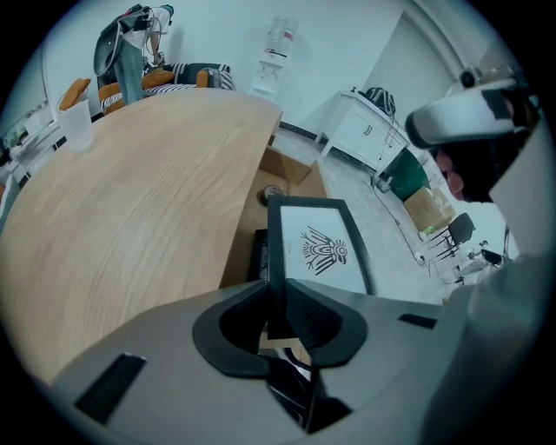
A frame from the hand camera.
Along the camera's viewing axis, pixel (340, 154) is 64 inches out.
Given pixel (230, 157) and pixel (393, 247), the farther one from the lens is pixel (393, 247).
The distance between the lens and pixel (337, 250) is 5 inches.
The depth of pixel (211, 169) is 5 inches.
